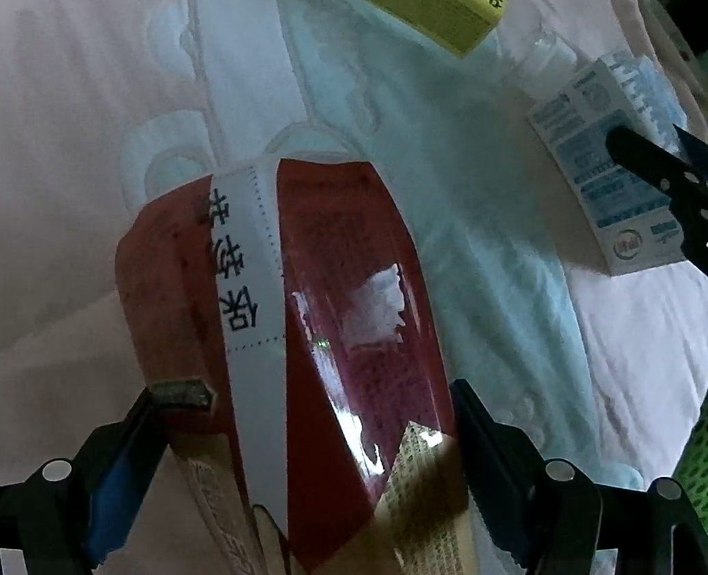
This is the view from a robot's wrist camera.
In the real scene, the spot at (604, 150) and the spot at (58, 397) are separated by 25.3 centimetres, point to point.
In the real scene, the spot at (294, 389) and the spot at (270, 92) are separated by 13.1 centimetres, point to point.
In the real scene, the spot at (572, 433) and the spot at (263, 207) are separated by 18.8 centimetres, point to point.
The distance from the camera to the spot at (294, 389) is 6.9 centimetres.
